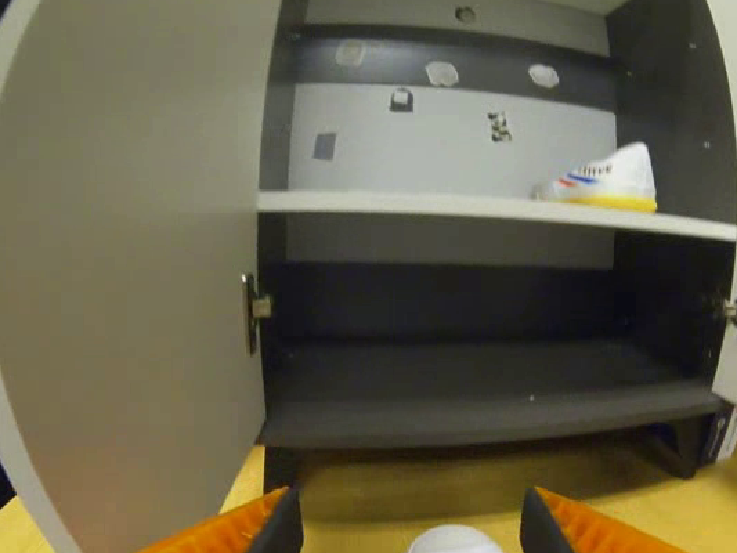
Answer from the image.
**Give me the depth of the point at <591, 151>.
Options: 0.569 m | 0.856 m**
0.569 m

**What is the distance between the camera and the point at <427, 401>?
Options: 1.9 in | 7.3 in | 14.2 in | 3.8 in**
14.2 in

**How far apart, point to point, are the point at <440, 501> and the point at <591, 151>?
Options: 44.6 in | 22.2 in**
22.2 in

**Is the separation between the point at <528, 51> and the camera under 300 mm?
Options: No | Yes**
No

